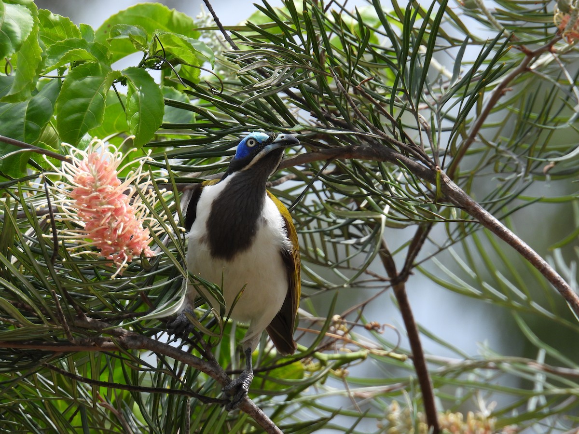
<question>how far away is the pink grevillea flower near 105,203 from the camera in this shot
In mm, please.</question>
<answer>Roughly 620 millimeters.</answer>
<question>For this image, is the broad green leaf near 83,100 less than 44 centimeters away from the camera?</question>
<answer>No.</answer>
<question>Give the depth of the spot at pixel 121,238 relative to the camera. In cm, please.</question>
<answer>Roughly 62.6 centimeters.</answer>
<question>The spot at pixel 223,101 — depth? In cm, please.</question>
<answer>Roughly 72.5 centimeters.</answer>
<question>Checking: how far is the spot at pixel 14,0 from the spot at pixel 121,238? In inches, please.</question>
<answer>Roughly 7.4 inches.</answer>
